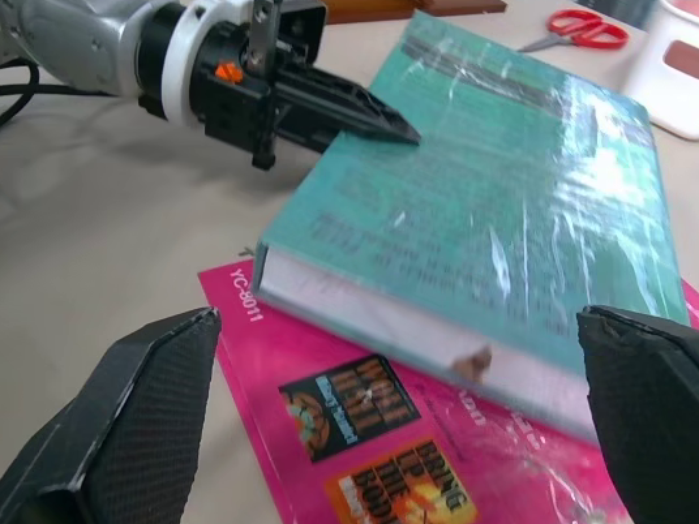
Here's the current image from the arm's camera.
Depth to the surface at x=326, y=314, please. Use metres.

0.204 metres

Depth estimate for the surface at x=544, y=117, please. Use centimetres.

30.1 centimetres

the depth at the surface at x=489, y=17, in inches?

22.1 inches

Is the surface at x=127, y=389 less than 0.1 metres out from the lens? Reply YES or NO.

YES

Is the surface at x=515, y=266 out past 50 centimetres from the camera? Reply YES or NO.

NO

